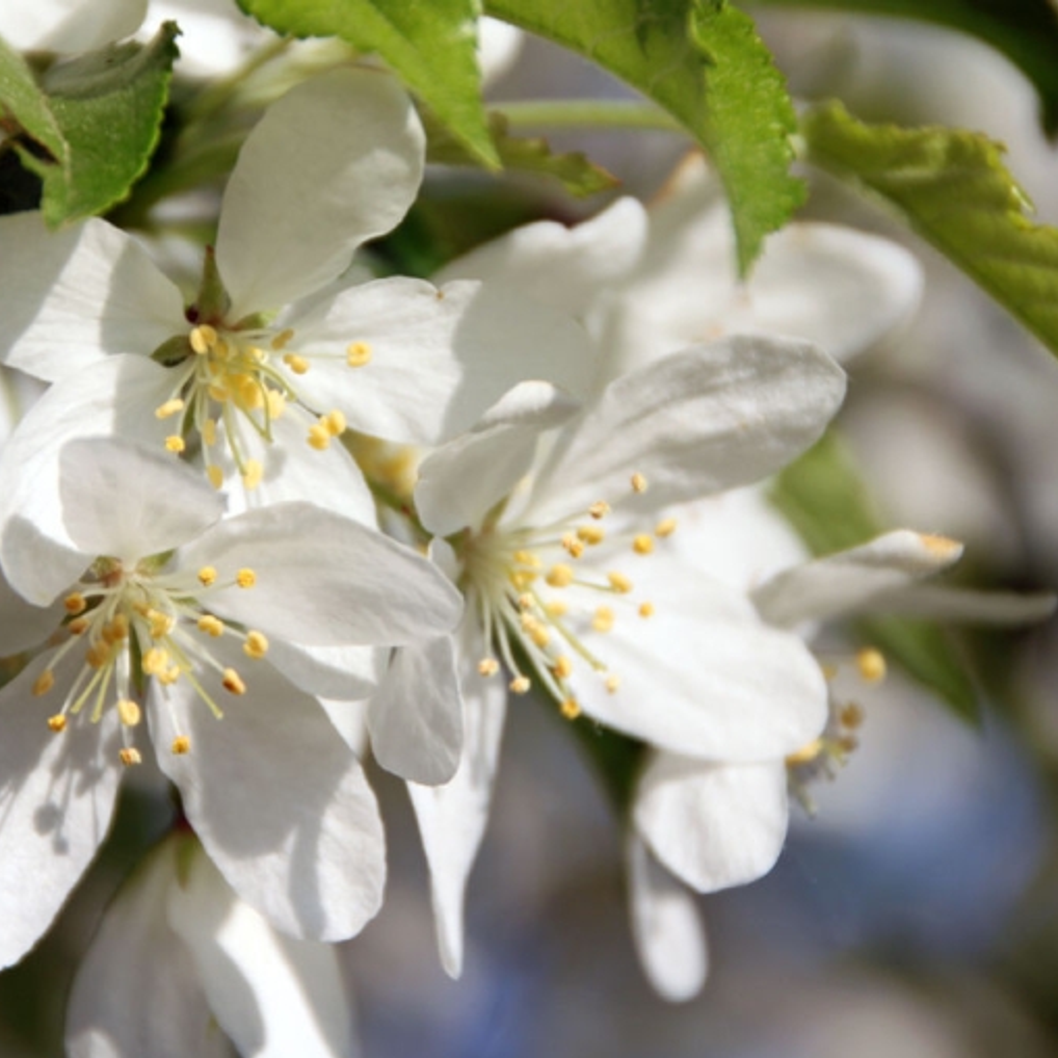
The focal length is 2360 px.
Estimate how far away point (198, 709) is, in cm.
13.5
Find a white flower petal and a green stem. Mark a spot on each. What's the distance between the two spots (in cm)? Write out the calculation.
White flower petal: pixel (462, 807), depth: about 14.0 cm
Green stem: pixel (587, 115), depth: about 15.1 cm
Difference across the image: about 4.4 cm
Depth difference = 15.1 - 14.0 = 1.1 cm
Straight-line distance = sqrt(difference across the image^2 + depth difference^2) = sqrt(4.4^2 + 1.1^2) = 4.5 cm
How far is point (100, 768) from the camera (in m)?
0.14
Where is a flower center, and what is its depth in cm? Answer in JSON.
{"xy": [551, 595], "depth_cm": 14.9}
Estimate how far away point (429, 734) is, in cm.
12.5
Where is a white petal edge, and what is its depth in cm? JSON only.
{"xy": [15, 824], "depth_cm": 13.2}
